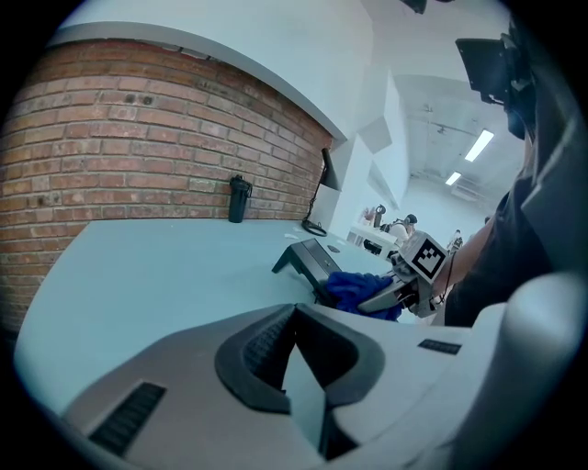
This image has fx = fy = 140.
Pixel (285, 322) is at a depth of 9.1 centimeters.
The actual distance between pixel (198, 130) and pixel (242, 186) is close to 29.4 centimeters.
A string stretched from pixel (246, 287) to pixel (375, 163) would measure 165.3 centimeters.
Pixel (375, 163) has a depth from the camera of 128.0 centimeters.
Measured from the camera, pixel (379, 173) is 153.0 centimeters away.
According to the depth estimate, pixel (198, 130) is 40.3 centimeters from the camera.
